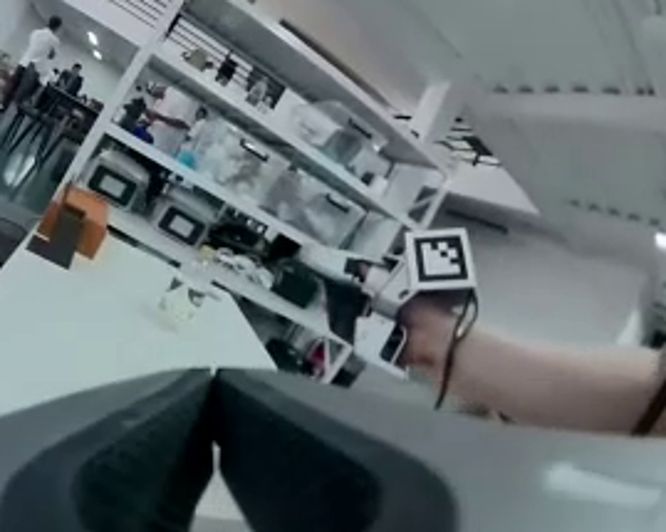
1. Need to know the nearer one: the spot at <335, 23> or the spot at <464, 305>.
spot at <464, 305>
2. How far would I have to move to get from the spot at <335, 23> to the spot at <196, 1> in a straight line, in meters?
6.37
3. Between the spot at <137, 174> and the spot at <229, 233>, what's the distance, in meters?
0.73
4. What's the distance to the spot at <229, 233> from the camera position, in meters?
2.23
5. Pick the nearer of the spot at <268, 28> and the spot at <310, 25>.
spot at <268, 28>
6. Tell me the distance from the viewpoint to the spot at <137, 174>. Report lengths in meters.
1.63
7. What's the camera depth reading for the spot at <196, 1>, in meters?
1.55
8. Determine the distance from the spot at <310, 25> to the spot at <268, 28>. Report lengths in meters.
6.33
